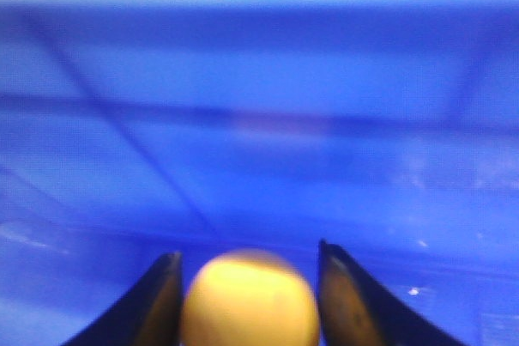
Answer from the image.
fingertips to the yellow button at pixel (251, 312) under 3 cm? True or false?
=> true
